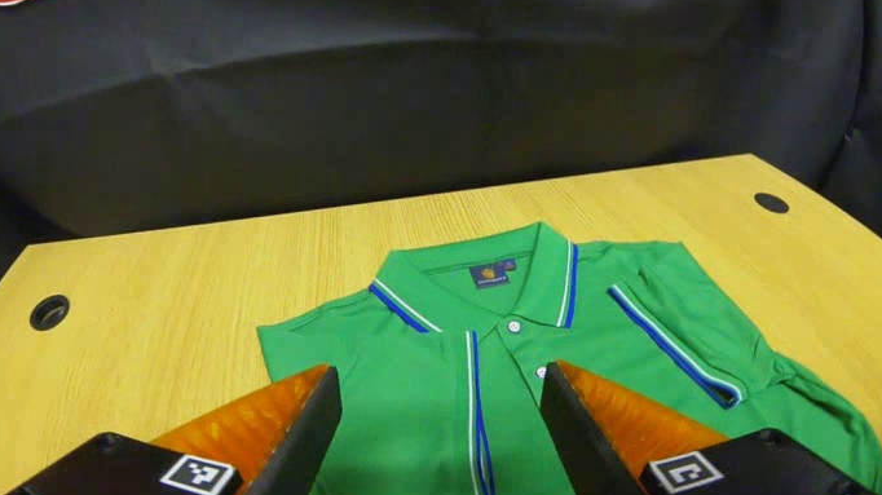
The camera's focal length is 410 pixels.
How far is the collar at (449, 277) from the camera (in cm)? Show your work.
Actual span ≈ 15.2 cm
Opposite edges: (374, 280), (575, 274)
Span in pixels = sqrt((575 - 374)^2 + (280 - 274)^2) = 201 px
Distance = focal length * actual span / span in pixels = 410 * 15.2 / 201 = 31.0 cm
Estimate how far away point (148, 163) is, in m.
0.334
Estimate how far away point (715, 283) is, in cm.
27.7
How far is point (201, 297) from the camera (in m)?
0.283
